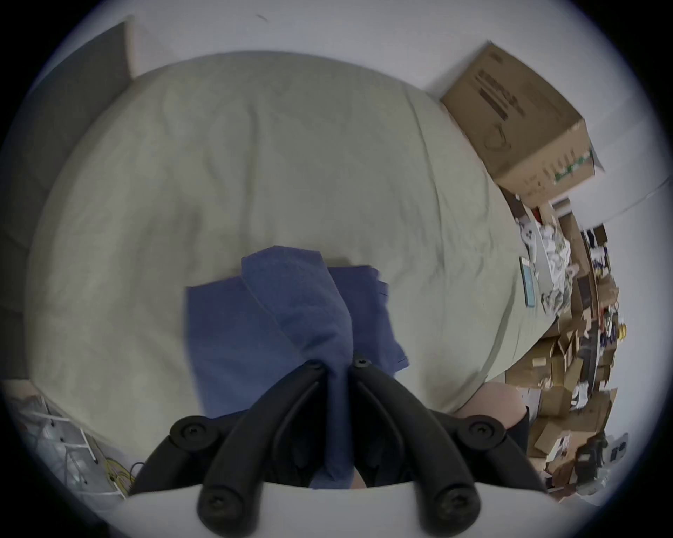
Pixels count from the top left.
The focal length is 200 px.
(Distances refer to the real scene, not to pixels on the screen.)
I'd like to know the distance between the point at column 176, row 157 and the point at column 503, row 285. 30 inches.
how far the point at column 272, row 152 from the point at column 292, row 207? 5 inches.
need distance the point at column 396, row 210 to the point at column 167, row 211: 14 inches.
